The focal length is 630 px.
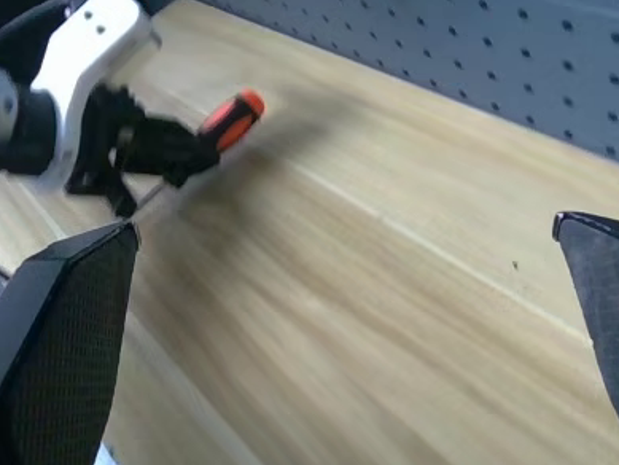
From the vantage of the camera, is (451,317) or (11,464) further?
(451,317)

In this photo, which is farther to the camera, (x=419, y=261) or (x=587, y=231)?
(x=419, y=261)

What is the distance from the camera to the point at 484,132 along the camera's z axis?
384mm

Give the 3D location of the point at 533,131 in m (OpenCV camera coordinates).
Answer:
(0.132, -0.060, 0.373)

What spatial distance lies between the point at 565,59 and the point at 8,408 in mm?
315

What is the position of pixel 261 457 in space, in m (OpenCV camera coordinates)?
(-0.023, 0.106, 0.304)

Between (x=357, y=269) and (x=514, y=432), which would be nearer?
(x=514, y=432)

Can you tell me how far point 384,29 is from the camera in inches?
16.16

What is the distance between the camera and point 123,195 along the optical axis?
0.385m

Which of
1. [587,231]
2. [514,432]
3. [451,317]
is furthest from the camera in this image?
[451,317]

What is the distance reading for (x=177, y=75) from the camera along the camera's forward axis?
1.717ft

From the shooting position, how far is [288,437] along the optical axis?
0.306m

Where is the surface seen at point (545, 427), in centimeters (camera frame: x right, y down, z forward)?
(9.9, 8.2, 27.7)

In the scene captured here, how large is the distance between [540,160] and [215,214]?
20.0cm

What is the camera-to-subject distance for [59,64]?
0.330 metres

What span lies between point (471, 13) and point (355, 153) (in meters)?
0.112

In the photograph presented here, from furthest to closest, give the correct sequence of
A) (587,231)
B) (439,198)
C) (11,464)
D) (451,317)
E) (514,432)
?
1. (439,198)
2. (451,317)
3. (514,432)
4. (587,231)
5. (11,464)

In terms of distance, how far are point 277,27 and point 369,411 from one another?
339mm

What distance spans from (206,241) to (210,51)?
212 mm

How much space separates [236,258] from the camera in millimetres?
381

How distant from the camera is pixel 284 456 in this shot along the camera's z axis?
30.1cm

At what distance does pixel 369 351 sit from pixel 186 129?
0.598ft

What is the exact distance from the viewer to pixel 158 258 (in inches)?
15.70
